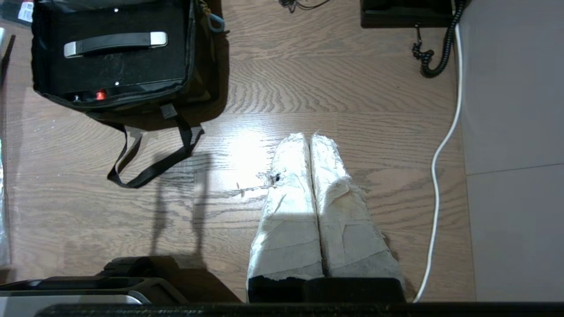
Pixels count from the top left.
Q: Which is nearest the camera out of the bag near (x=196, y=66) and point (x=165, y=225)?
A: It looks like the bag near (x=196, y=66) is nearer.
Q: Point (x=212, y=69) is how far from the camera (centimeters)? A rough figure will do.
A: Depth: 63 cm.
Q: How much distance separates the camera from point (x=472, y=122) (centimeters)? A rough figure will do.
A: Roughly 59 cm from the viewpoint.
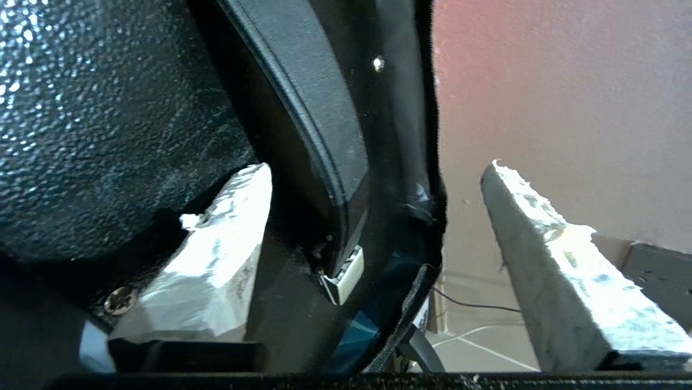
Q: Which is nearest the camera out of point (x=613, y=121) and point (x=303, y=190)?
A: It looks like point (x=303, y=190) is nearer.
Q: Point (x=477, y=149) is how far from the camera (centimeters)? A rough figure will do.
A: Depth: 46 cm.
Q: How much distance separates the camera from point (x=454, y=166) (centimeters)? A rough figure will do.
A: Roughly 50 cm from the viewpoint.
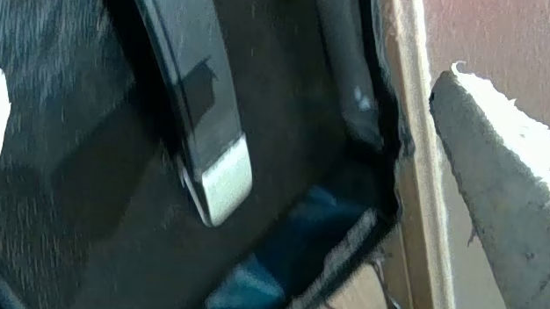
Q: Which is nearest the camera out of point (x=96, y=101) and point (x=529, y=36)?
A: It looks like point (x=96, y=101) is nearer.
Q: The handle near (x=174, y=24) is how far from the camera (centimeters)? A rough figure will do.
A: Depth: 18 cm.
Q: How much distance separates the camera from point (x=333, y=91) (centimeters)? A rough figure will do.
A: Roughly 29 cm from the viewpoint.
